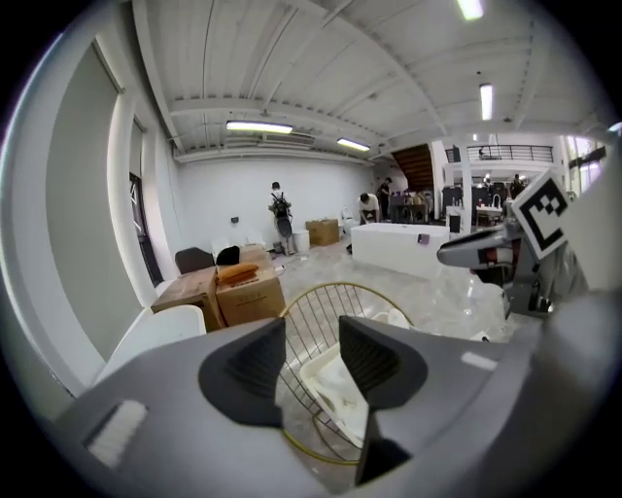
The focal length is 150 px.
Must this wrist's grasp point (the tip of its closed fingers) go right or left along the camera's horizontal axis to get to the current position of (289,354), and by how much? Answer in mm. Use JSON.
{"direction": "left", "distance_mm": 191}

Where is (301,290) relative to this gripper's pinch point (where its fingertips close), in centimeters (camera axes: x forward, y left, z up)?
(170.1, 16.2, -51.5)

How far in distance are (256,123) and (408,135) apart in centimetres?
392.2

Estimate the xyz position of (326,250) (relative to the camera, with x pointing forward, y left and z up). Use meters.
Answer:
(3.337, -0.281, -0.104)

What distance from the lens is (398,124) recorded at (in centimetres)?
250.8

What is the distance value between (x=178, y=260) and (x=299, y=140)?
329.6cm

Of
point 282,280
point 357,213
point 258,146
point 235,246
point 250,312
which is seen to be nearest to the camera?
point 250,312

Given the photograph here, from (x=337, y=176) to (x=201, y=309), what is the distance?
192.80 inches

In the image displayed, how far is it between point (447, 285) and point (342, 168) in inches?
180.93

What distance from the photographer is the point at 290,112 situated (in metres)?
1.897

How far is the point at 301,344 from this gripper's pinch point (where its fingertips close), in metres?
1.171

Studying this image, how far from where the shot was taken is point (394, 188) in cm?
526.9

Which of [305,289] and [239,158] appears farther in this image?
[239,158]

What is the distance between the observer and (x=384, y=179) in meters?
5.294

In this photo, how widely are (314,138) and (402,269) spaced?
11.142ft

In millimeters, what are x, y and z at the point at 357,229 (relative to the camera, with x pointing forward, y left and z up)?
(2359, -720, 281)

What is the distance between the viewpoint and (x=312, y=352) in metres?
0.953

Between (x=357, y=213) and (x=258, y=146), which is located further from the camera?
(x=357, y=213)

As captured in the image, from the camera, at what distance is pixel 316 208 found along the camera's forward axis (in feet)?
14.060

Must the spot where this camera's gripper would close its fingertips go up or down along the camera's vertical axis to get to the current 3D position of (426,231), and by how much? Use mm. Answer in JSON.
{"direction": "up", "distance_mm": 251}

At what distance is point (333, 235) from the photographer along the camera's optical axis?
386.9cm

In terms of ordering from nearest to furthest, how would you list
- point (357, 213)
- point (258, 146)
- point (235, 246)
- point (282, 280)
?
1. point (235, 246)
2. point (282, 280)
3. point (258, 146)
4. point (357, 213)

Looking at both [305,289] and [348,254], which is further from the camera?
[348,254]

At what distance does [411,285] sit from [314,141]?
11.779ft

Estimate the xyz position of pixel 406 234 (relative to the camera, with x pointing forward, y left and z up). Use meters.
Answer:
(1.662, -1.174, 0.140)

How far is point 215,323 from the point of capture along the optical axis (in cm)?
88.7

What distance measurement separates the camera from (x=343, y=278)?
195.9 cm
